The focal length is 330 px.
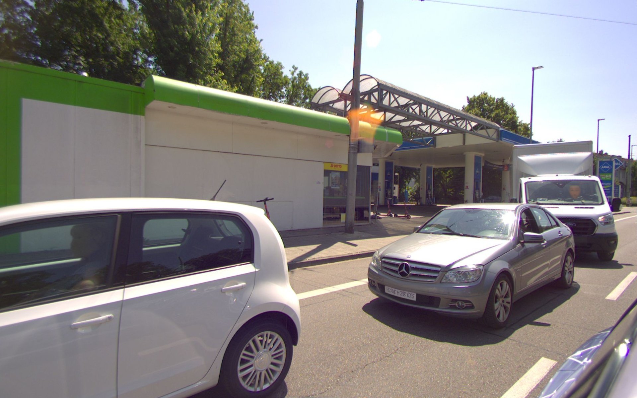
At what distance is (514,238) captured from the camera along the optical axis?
4274 mm

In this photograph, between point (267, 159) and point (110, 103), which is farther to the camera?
point (267, 159)

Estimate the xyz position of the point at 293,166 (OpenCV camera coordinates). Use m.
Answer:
(-0.71, -0.97, 11.44)

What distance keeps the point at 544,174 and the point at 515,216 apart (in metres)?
6.08

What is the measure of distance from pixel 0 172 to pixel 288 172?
7.16 m

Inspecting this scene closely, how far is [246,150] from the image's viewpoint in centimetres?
1023

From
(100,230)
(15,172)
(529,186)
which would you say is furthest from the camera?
(529,186)

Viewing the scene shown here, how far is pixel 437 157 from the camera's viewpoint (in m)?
32.4

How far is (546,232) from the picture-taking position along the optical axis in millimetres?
4971

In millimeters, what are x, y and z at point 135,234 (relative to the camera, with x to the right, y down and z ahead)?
(-1388, 296, 2556)

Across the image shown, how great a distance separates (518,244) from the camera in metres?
4.36

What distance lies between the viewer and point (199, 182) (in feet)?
30.7

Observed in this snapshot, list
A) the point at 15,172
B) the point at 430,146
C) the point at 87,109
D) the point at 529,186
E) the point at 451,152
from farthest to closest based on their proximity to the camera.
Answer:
the point at 451,152, the point at 430,146, the point at 529,186, the point at 87,109, the point at 15,172

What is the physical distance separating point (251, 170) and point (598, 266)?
9109 mm

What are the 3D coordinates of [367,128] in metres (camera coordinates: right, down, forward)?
(1.96, -2.36, 12.07)

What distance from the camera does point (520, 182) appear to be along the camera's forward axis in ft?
36.5

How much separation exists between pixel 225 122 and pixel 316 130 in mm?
3048

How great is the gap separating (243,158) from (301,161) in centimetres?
226

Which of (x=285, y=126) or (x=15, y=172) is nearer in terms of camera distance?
(x=15, y=172)

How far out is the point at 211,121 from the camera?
9524 mm

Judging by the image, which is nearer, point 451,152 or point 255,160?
point 255,160

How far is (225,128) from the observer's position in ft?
32.2

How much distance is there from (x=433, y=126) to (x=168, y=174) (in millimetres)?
19642
